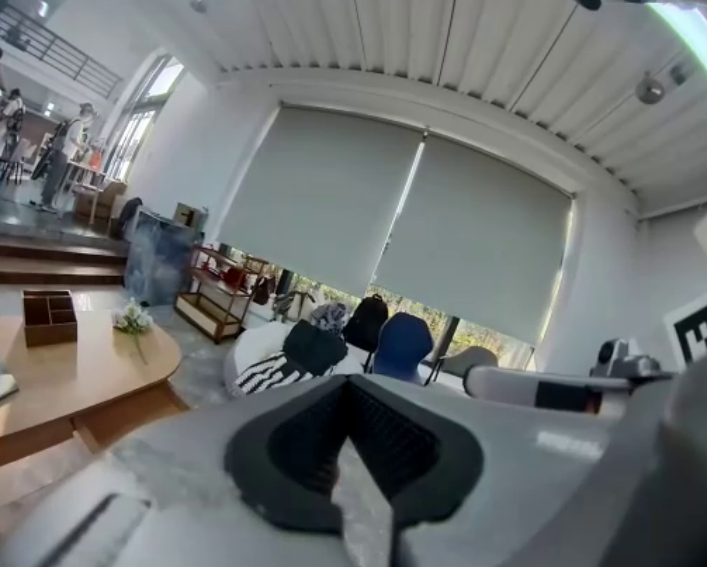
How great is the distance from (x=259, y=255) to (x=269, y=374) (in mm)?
1247

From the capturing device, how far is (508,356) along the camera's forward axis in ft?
6.363

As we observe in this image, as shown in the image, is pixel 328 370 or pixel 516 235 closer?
pixel 328 370

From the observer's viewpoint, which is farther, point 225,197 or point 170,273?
point 225,197

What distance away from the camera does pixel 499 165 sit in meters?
1.683

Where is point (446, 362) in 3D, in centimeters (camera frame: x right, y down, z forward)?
(74.9, 64.2, 161.4)

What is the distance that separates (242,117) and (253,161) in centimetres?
57.3

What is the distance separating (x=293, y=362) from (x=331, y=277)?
83.9 cm

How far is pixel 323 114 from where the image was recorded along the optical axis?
1888 millimetres

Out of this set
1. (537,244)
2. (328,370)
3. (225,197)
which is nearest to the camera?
(328,370)

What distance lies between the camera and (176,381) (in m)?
0.965

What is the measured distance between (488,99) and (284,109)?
7.172 feet

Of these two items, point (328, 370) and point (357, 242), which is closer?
point (328, 370)

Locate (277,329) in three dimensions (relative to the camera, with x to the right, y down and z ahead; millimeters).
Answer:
(-571, 358, 1540)

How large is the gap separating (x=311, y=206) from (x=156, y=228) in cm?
142.8

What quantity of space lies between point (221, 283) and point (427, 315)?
1943mm

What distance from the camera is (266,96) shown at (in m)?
1.778

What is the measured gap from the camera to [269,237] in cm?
196.8

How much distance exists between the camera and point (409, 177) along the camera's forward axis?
5.905 ft

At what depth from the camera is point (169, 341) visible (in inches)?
27.09

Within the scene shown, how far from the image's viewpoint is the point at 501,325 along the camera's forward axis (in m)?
1.749

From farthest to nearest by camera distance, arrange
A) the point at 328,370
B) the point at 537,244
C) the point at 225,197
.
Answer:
1. the point at 225,197
2. the point at 537,244
3. the point at 328,370

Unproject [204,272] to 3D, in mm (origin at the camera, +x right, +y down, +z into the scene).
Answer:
(-1407, -88, 1745)
